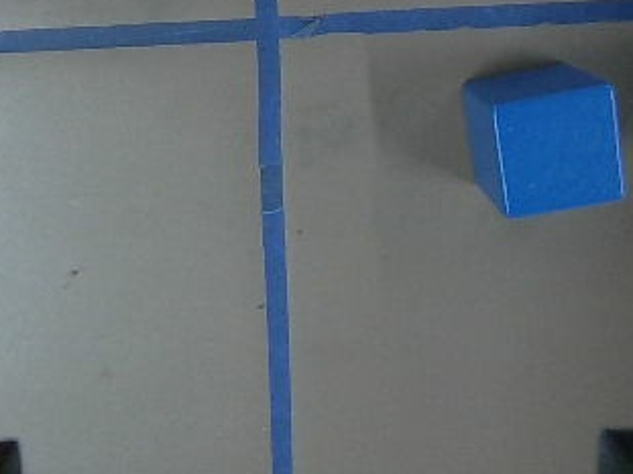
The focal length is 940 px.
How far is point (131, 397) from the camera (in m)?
0.45
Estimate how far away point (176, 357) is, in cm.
44.5
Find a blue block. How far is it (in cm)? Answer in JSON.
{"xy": [544, 125], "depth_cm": 37.3}
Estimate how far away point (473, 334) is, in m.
0.44
